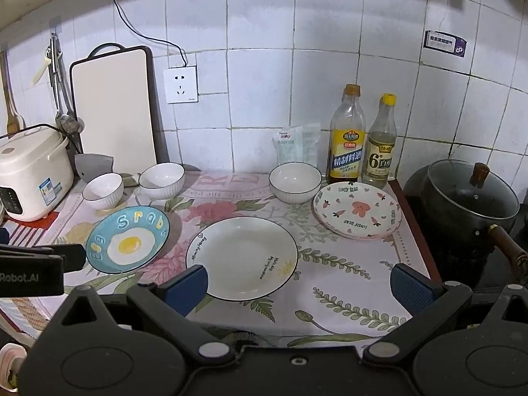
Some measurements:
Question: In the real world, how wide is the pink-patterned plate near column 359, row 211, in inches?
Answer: 7.9in

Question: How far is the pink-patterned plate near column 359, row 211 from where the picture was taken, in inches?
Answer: 26.1in

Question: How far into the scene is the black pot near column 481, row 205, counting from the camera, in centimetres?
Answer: 59.6cm

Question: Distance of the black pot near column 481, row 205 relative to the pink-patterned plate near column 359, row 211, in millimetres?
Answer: 312mm

